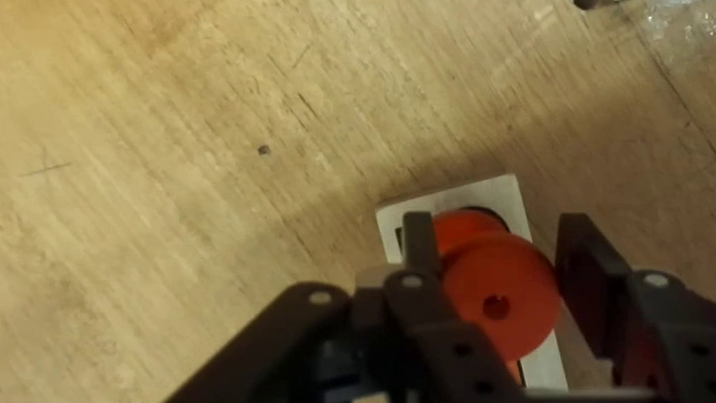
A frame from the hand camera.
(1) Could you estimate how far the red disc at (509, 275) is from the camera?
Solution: 0.160 m.
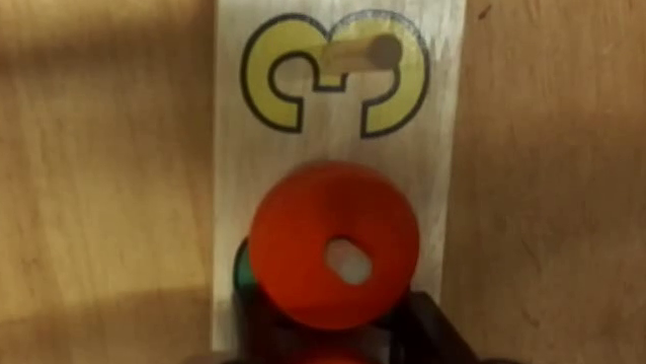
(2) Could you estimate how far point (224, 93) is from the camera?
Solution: 0.170 m.
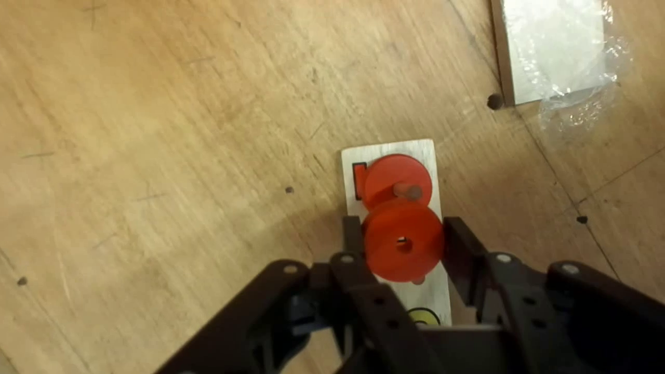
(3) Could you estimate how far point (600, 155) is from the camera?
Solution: 0.231 m.
